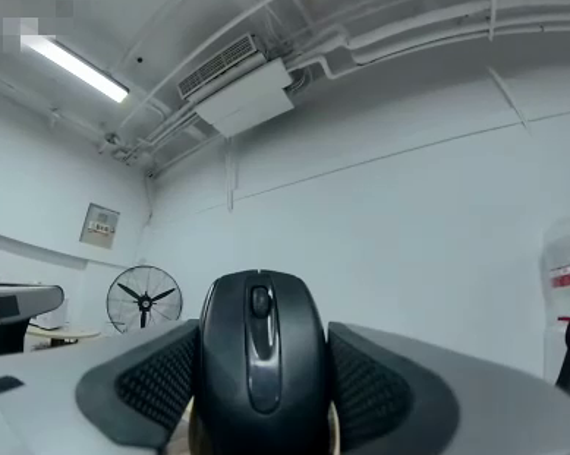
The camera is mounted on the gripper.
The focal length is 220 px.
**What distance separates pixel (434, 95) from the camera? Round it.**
~1.5 m

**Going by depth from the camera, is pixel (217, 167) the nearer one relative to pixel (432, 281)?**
No

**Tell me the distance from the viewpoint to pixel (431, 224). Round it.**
~1.3 m

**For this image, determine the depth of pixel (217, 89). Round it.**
~1.7 m

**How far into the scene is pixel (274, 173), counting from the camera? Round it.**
~2.0 m

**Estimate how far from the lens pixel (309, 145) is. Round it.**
~1.9 m

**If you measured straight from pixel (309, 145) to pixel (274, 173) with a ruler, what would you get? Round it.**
~0.4 m

